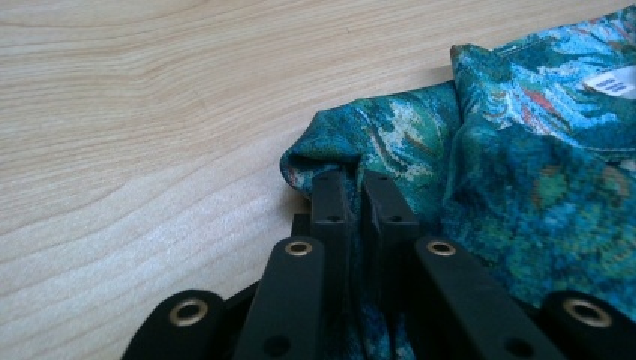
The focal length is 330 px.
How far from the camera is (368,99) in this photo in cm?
10.6

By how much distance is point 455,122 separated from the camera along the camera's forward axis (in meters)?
0.11

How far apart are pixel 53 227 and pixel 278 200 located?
6.9cm

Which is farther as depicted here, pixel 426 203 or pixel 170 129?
pixel 170 129

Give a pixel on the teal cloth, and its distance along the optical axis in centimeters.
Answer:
(480,195), 8.6 centimeters

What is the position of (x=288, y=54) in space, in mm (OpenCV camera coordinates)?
(-14, -58, 150)

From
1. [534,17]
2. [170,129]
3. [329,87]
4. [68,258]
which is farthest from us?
[534,17]

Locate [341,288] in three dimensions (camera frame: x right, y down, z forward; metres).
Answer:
(0.005, 0.025, 0.074)

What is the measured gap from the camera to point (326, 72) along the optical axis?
14.8 cm

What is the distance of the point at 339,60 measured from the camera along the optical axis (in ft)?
0.50

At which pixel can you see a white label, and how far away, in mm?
(611, 81), 147 mm

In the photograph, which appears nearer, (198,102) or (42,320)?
(42,320)

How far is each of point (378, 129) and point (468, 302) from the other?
5.9 centimetres

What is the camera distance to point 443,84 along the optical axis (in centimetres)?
13.1

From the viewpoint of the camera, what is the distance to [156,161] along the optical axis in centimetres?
11.4

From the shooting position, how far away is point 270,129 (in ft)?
0.42

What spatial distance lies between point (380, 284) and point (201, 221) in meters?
0.06

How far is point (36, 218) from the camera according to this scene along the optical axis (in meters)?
0.10

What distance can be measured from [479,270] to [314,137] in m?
0.06
